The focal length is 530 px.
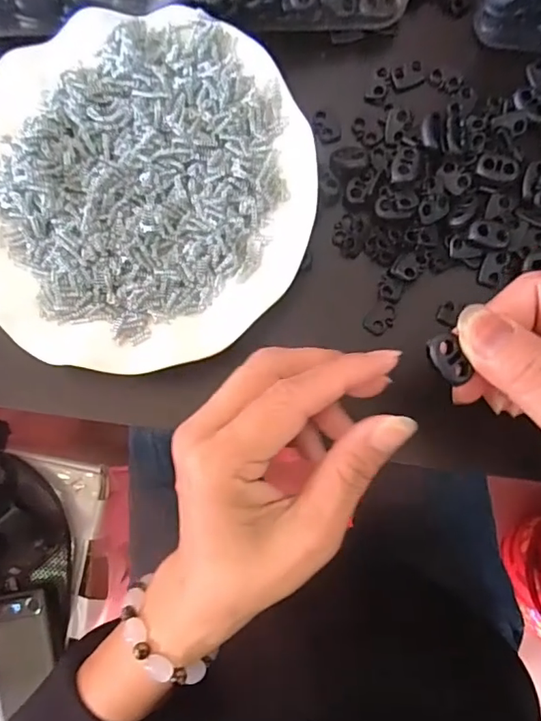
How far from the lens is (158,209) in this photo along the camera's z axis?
0.289m

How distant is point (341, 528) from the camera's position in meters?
0.201

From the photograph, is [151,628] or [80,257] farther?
[80,257]

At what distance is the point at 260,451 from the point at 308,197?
0.149 m

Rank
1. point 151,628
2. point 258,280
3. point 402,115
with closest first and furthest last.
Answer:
point 151,628 < point 258,280 < point 402,115

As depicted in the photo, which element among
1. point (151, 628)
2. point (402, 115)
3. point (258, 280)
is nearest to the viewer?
point (151, 628)

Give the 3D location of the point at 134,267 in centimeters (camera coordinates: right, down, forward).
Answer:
(-7.2, -4.7, 28.7)

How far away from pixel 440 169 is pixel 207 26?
139mm

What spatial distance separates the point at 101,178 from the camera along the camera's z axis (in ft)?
0.948

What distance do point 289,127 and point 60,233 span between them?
0.426 ft

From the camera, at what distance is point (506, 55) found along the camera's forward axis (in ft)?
1.051

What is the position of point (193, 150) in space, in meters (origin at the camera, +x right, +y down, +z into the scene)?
(-0.040, -0.105, 0.289)

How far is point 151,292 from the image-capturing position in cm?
28.2

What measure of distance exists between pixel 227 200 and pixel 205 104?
0.049 meters

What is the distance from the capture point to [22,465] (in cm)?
56.4

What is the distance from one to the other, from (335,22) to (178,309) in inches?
6.81

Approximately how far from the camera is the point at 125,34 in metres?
0.296

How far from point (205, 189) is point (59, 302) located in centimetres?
9.4

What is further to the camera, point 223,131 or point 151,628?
point 223,131

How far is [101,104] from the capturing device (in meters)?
0.291

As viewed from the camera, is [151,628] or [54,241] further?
[54,241]

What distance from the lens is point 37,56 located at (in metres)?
0.298

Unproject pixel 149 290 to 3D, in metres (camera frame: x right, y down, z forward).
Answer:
(-0.063, -0.034, 0.282)
